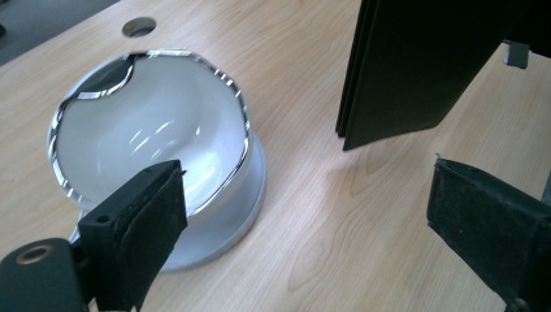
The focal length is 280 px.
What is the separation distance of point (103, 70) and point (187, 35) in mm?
236

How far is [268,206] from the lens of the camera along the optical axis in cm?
25.5

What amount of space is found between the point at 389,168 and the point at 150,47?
340 millimetres

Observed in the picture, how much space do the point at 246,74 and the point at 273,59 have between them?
43mm

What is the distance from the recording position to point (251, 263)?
230mm

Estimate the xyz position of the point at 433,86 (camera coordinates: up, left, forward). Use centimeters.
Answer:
(5.1, -11.4, 20.3)

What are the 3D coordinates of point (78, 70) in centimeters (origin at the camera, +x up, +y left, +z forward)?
(11.1, 25.6, 36.2)

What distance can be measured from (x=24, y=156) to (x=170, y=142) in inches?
6.79

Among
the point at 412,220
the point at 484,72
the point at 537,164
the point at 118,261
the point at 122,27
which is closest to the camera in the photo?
the point at 118,261

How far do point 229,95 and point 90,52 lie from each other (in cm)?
28.8

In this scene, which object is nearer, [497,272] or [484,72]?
[497,272]

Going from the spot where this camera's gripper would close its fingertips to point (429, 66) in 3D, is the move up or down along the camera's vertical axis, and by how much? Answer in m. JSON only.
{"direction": "up", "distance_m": 0.066}

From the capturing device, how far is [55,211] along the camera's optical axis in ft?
0.854

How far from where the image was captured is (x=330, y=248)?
0.233m

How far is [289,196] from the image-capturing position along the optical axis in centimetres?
25.8

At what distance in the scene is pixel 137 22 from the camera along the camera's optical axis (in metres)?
0.413

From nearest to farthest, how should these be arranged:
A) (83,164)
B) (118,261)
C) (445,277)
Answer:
1. (118,261)
2. (83,164)
3. (445,277)

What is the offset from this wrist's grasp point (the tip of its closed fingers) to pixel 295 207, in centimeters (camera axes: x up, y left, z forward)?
(-3.8, -0.8, 14.0)

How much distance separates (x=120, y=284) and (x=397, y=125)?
0.230m

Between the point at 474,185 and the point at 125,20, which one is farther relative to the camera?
the point at 125,20

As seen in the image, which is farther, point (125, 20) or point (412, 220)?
point (125, 20)

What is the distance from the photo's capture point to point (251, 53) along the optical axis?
364 millimetres

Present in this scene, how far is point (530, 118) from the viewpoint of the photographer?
11.50 inches

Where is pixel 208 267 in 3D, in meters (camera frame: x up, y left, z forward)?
(-0.090, 0.055, 0.229)

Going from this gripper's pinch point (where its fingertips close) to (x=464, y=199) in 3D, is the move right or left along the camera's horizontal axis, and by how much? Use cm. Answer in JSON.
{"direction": "right", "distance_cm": 3.8}

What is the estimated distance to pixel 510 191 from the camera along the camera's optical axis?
0.064 m

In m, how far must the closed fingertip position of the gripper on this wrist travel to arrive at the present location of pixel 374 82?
0.107
